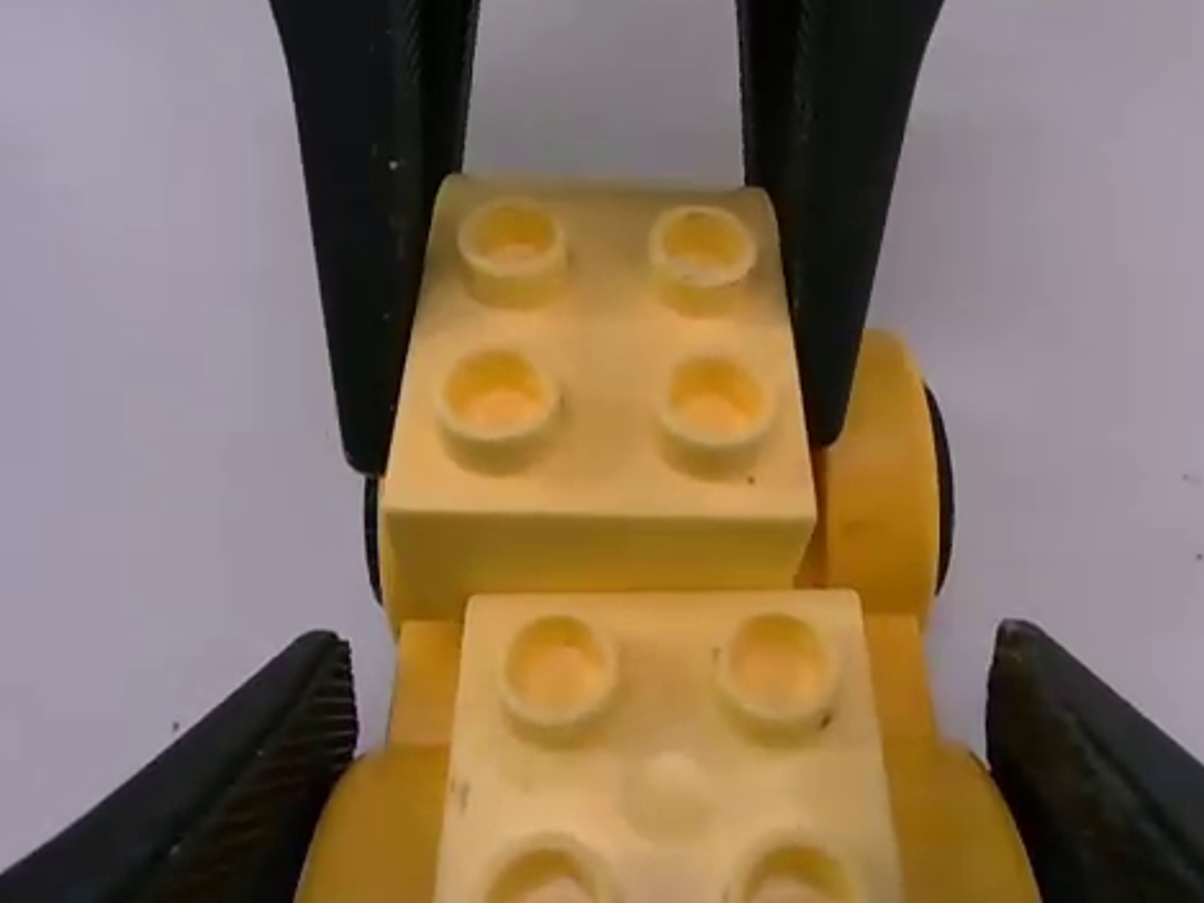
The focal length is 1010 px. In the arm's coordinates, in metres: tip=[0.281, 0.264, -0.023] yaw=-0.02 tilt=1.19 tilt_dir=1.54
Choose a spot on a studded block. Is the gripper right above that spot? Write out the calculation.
Studded block: at (666, 719)
Spot straight below the gripper: (667, 688)
Offset right in the picture ≈ -0.001 m
Offset up in the picture ≈ -0.010 m
Picture right, in the arm's axes = (cos(yaw), sin(yaw)) = (cos(-0.02), sin(-0.02)) = (1.000, -0.020)
Picture up, in the arm's axes = (-sin(yaw), cos(yaw)) = (0.020, 1.000)
Move = offset right × picture right + offset up × picture up = -0.001 × (1.000, -0.020) + (-0.010) × (0.020, 1.000) = (-0.001, -0.010) m
Target = tip + move = (0.281, 0.264) + (-0.001, -0.010) = (0.280, 0.254) m
Length of the move = √((-0.001)² + (-0.010)²) = 0.010 m
Lined up (within 0.02 m)? 0.010 < 0.02, so yes
